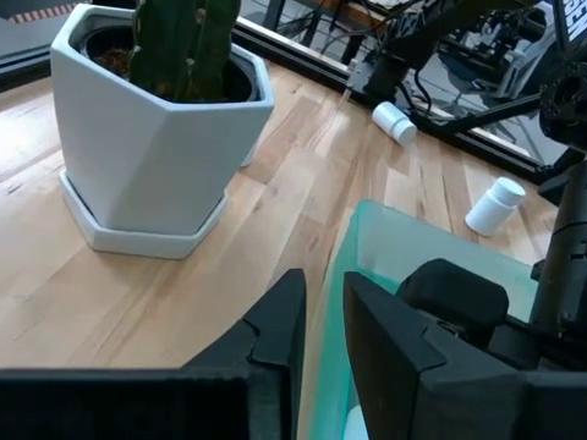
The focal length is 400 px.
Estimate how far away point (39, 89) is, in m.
0.415
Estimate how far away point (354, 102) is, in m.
0.733
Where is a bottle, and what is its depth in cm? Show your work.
Pixel: (498, 203)
Edges: (474, 230), (516, 182)
Size in the image = sqrt((516 - 474)^2 + (230 - 182)^2) = 64 px
Real size: about 7.6 cm
Depth = focal length * real size / size in the image = 400 * 7.6 / 64 = 47.5 cm
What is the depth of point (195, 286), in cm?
29.9
